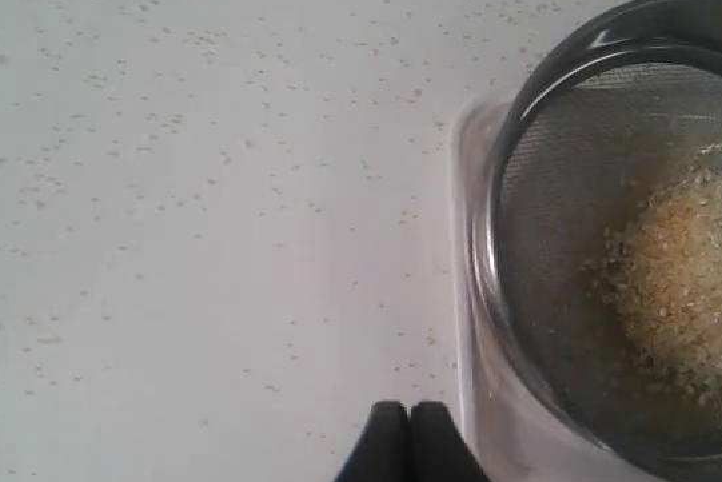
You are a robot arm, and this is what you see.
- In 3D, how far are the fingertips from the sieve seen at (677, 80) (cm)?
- 28.2 centimeters.
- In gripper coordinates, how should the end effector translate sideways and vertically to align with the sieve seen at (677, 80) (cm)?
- 13.7 centimeters to the right, 4.7 centimeters up.
